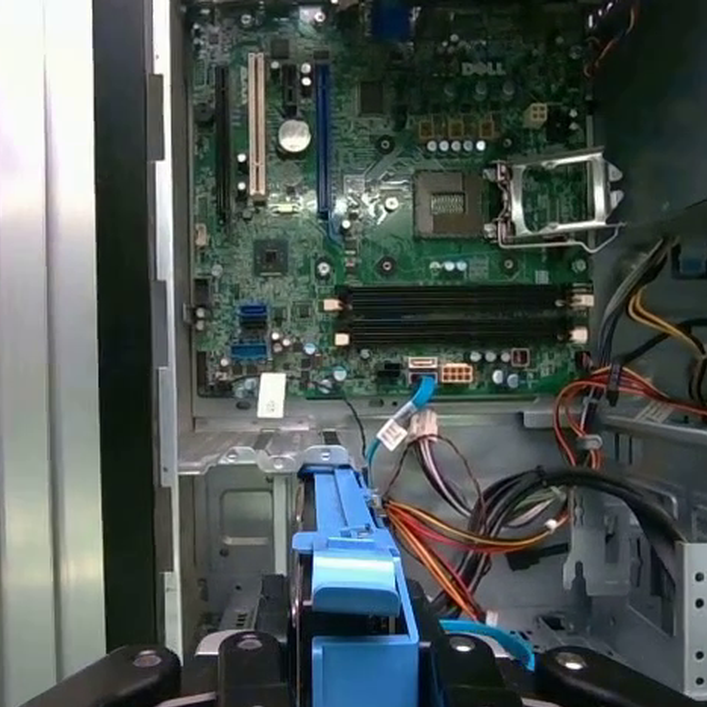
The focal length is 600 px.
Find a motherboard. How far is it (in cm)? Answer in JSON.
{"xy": [350, 124], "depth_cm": 36.6}
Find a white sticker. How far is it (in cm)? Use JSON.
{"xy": [271, 386], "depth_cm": 31.3}
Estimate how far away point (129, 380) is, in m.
0.21
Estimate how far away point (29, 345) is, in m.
0.39
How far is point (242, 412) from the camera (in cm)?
37.6
